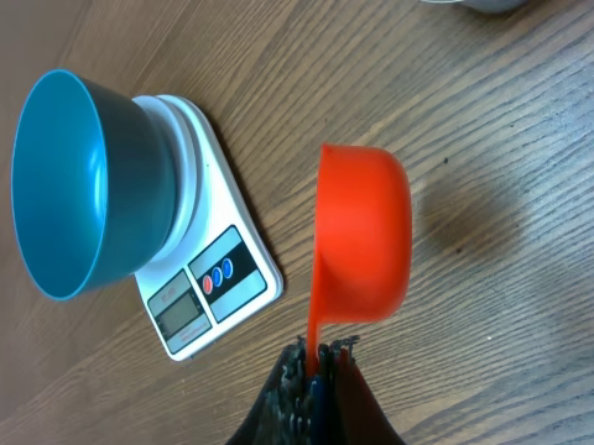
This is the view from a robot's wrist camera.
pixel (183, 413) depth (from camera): 38 cm
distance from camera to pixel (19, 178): 36 cm
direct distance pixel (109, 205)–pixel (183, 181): 7 cm
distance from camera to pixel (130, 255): 29 cm
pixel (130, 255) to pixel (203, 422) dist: 18 cm
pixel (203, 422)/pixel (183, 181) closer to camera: Pixel (183, 181)
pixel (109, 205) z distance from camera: 25 cm
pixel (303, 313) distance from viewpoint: 29 cm
